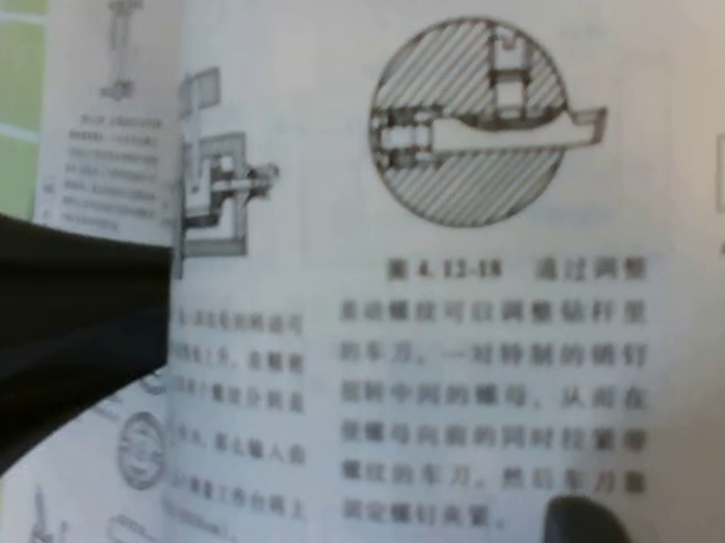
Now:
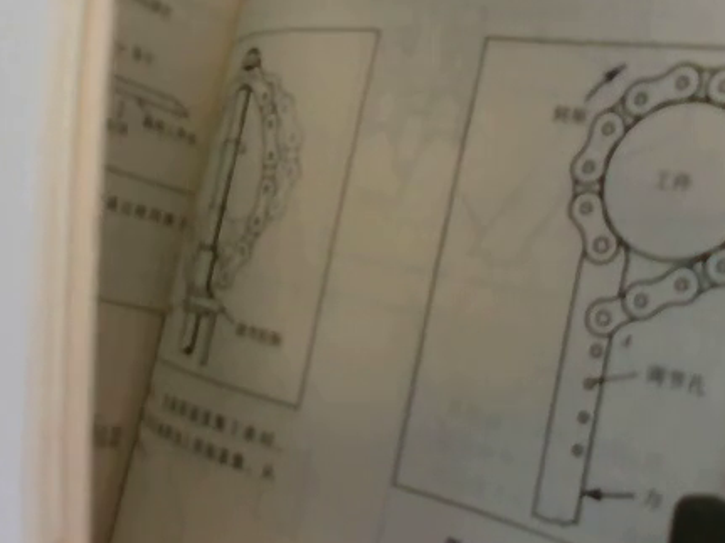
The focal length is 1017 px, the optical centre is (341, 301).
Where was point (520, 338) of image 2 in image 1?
out of view
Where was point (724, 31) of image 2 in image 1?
out of view
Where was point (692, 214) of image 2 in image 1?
out of view
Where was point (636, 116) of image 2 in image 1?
out of view
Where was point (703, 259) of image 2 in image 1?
out of view
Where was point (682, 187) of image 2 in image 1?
out of view
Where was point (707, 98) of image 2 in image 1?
out of view
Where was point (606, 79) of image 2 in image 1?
out of view
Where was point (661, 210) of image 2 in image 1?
out of view
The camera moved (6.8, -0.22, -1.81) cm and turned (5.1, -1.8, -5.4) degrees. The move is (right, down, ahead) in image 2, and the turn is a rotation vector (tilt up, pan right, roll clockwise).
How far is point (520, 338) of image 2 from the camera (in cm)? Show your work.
In image 1: out of view, so can't triangulate
Depth by eye: about 15.7 cm
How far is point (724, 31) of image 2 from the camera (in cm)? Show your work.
In image 1: out of view, so can't triangulate
Depth by eye: about 14.7 cm
